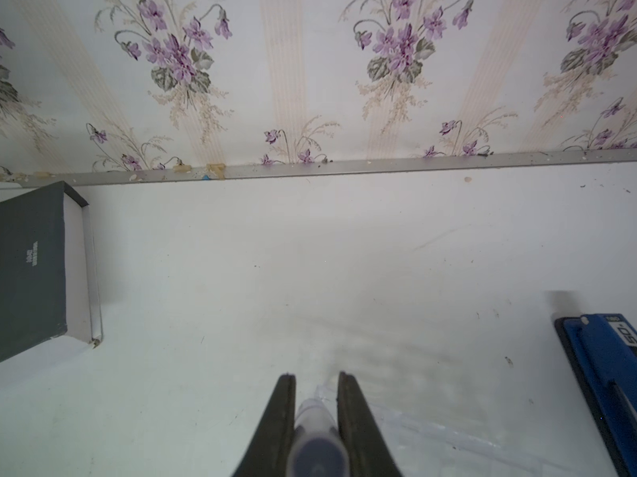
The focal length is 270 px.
**For this image, determine the depth of point <519, 460>. I need it in inches. Number only.**
7.9

**I need the actual distance from point <70, 436> to point <424, 408>, not the on-screen one. I need it in inches. Number only.**
10.9

**Depth check: is point <573, 402> in front of point <512, 60> from the camera's point of view? Write 1 for yes and 0 for no.**
1

**Figure out whether point <60, 196> or point <424, 408> is nearer the camera.**
point <424, 408>

**Estimate how far from the lens point <70, 436> is. I need it in inches. Number only.**
8.0

